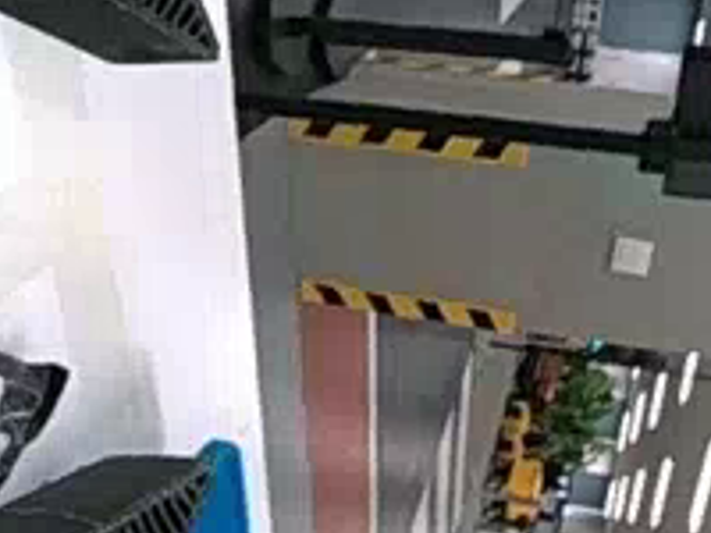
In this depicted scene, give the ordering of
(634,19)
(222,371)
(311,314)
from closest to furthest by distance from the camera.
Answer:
1. (222,371)
2. (311,314)
3. (634,19)

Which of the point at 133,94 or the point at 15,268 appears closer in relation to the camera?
the point at 15,268

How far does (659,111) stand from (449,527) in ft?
17.873

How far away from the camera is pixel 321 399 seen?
3338 mm

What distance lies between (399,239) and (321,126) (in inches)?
17.88

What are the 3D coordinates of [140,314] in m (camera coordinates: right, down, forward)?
(-0.134, 0.031, 0.521)

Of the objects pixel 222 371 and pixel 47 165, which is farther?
pixel 222 371

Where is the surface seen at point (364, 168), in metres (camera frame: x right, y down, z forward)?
(0.039, -0.323, 2.569)

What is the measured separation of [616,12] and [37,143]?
12586mm

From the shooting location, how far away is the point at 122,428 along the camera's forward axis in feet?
1.692

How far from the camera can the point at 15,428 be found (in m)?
0.369

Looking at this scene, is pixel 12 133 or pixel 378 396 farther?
pixel 378 396

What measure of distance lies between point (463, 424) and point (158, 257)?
22.819ft

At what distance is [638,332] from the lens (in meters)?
2.471

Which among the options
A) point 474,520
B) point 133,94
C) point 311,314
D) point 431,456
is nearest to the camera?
point 133,94

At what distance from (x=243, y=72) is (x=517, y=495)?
7.700m

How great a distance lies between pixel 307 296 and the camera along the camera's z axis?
2.818 meters

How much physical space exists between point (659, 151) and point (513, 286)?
1109 mm

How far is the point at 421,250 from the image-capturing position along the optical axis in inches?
102.83

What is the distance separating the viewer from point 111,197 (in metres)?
0.477

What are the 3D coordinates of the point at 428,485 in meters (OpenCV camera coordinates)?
(0.573, 1.680, 5.908)

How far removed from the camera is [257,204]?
247.1 cm

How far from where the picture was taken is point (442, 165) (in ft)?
8.138
